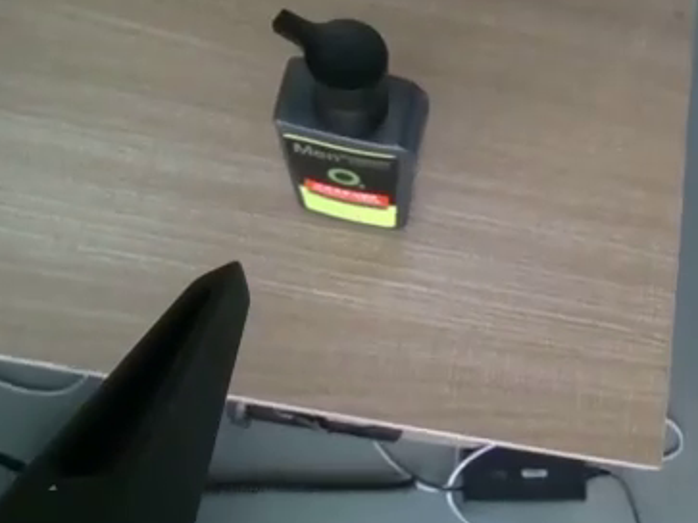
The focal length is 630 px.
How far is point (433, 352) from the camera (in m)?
0.356
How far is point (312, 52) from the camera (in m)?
0.241
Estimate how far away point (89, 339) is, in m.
0.338
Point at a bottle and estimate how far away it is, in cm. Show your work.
Pixel: (350, 110)
Edge pixels: (274, 110), (421, 131)
Span in the image = √((421 − 274)² + (131 − 110)²) = 148 px
Real span ≈ 6.4 cm
Depth = focal length × real span / span in the image = 630 × 6.4 / 148 = 27.2 cm
